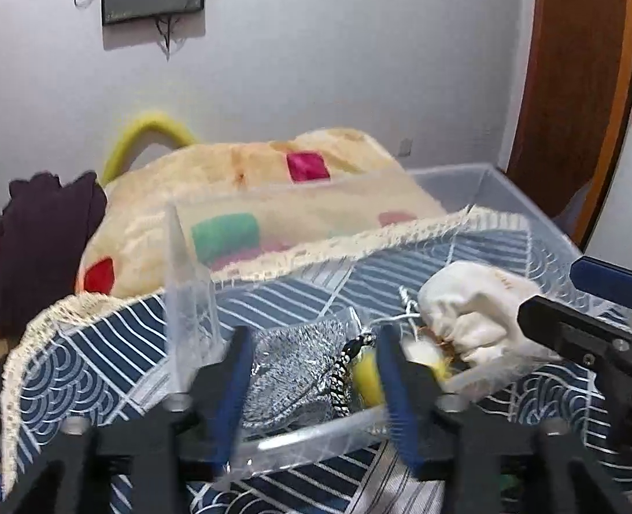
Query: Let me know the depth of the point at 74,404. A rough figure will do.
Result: 18 cm.
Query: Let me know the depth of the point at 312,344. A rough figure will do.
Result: 19 cm.
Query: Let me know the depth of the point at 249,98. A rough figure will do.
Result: 139 cm.
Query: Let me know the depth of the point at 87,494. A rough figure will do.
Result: 5 cm.
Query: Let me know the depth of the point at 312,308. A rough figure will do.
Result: 25 cm.
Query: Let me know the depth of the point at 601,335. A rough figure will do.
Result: 9 cm.
